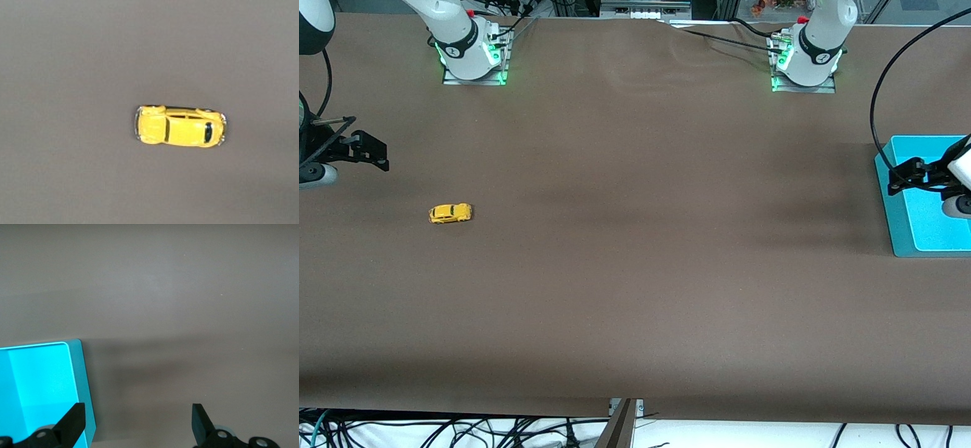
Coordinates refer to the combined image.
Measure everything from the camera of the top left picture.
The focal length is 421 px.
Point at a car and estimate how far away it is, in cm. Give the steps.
Location: (181, 127)
Edges: (135, 123), (226, 129)
Apparent size = sqrt((226 - 135)**2 + (129 - 123)**2) = 91 px
Actual size ~ 11.2 cm
Distance from the camera = focal length * actual size / apparent size = 421 * 11.2 / 91 = 51.8 cm
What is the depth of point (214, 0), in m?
0.508
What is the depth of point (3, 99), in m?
0.536
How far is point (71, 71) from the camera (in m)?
0.528
